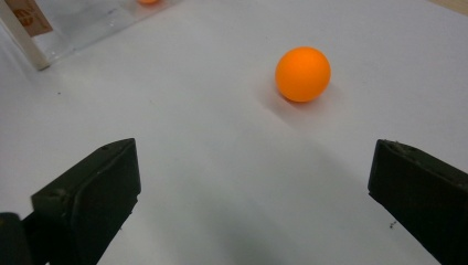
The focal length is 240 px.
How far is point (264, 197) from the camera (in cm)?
15.4
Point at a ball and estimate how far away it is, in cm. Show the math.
Pixel: (302, 74)
Opposite edges: (302, 46), (302, 103)
Size in the image = 103 - 46 = 57 px
True size ≈ 4.0 cm
Depth = focal length × true size / size in the image = 240 × 4.0 / 57 = 16.8 cm
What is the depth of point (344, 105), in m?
0.190
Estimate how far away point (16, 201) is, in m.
0.154
